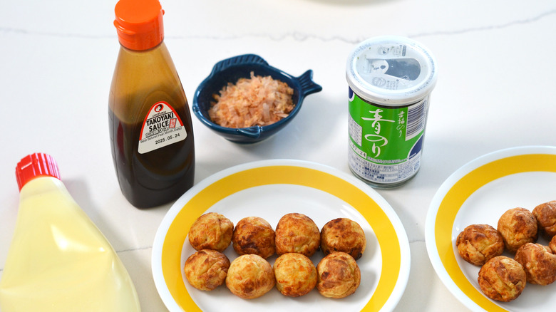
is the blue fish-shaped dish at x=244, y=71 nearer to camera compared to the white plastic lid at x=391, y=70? no
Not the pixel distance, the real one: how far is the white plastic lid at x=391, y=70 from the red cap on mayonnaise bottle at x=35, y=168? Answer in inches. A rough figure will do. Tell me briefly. 12 inches
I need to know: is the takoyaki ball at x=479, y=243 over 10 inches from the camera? yes
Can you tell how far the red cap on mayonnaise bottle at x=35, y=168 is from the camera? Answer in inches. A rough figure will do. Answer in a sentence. I'd estimate 30 inches.
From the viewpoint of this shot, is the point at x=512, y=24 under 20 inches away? no
